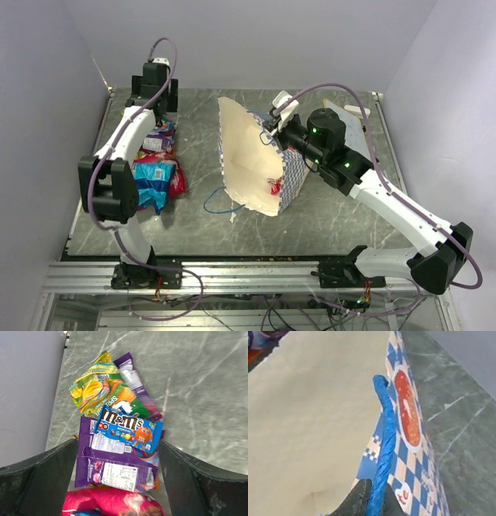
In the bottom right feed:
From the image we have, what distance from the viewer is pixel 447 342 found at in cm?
68.7

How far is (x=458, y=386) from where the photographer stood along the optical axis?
2.134 ft

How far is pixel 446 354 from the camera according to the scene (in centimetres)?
68.5

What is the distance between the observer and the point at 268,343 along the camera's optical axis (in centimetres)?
55.9

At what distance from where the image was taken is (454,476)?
0.552 metres

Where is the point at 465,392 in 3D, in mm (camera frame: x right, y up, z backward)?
(162, 54, -648)

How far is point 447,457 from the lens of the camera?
566mm

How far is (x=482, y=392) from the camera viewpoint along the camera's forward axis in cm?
65.8

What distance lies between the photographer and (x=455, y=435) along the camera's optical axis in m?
0.593

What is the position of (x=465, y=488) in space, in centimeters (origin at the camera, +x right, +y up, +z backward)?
(13.8, -9.6, -54.6)

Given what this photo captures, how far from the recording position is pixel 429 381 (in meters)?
0.639
